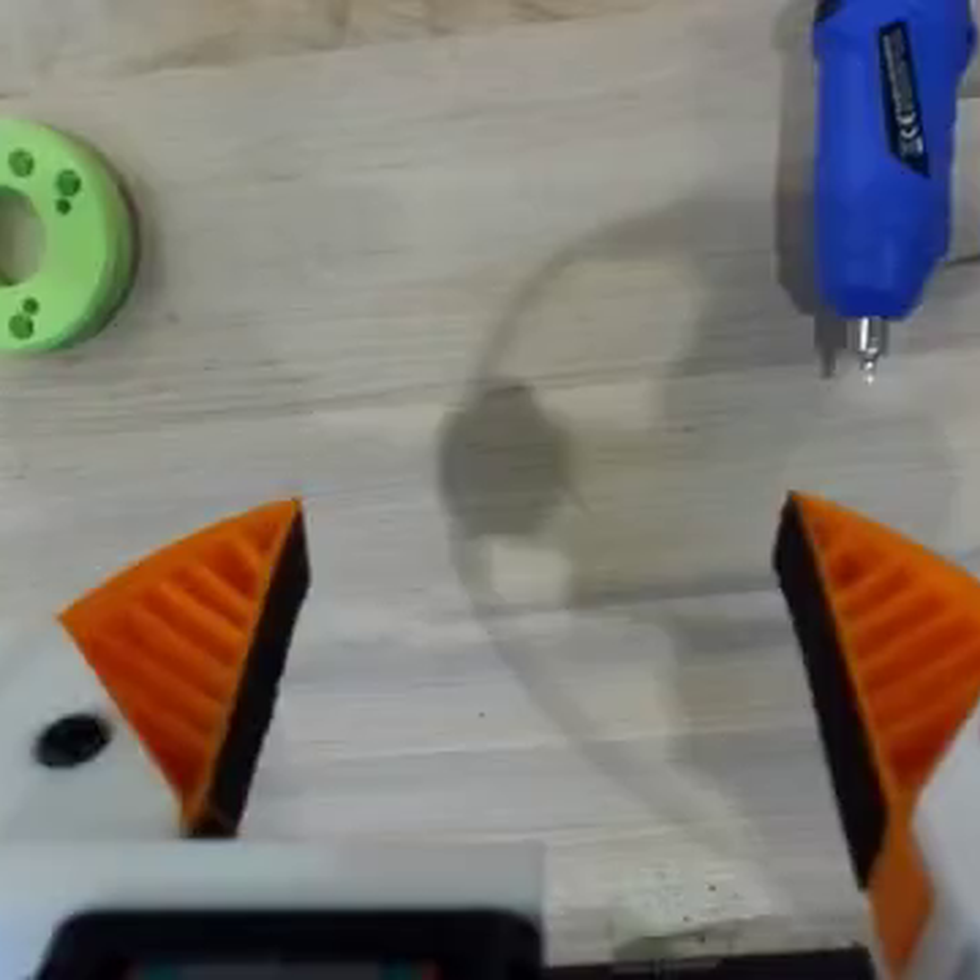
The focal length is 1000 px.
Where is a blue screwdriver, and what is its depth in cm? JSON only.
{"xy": [891, 151], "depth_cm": 33.1}
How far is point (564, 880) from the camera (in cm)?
42.0
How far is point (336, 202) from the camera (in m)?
0.388
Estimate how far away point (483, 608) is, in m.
0.406
